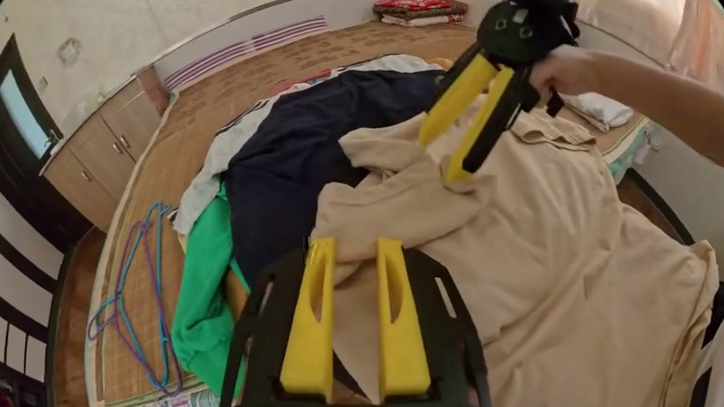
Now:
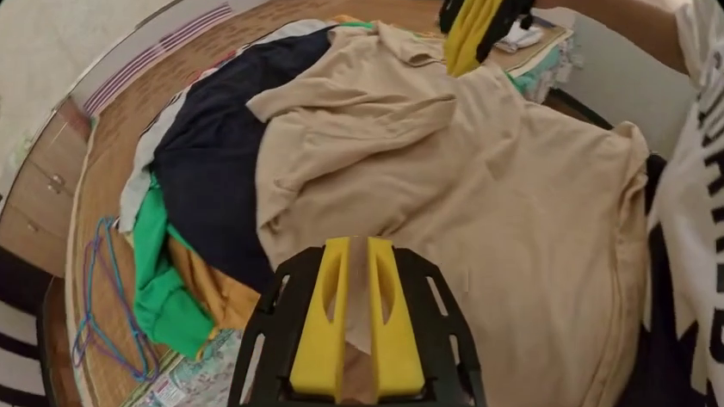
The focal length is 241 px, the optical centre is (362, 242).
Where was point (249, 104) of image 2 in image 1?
[342, 141]
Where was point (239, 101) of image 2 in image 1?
[330, 132]
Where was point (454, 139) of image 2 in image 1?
[557, 242]
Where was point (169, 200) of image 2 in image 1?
[237, 229]
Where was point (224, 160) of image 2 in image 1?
[308, 202]
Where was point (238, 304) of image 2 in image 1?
hidden
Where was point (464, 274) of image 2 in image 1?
[539, 403]
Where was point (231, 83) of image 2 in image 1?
[323, 106]
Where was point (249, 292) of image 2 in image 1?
hidden
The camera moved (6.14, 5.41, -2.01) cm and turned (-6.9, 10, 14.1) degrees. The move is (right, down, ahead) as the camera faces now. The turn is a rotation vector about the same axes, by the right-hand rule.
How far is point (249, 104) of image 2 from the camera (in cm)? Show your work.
In image 1: (342, 141)
Lens distortion: too large to triangulate
Estimated depth ≈ 34.0 cm
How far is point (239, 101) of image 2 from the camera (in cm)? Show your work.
In image 1: (330, 132)
Lens distortion: too large to triangulate
Estimated depth ≈ 40.2 cm
